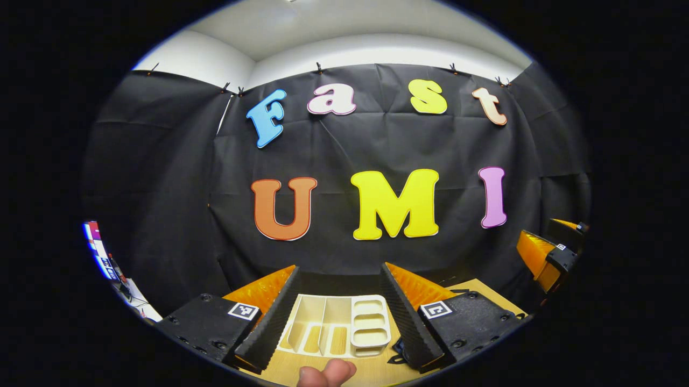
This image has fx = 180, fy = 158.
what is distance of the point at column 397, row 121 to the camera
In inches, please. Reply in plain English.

The point at column 397, row 121 sits about 23.4 inches away.

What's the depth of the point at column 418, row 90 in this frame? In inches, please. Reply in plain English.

The depth is 22.1 inches.

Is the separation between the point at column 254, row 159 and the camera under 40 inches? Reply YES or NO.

YES.

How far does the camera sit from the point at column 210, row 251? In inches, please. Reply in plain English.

Looks like 23.3 inches.

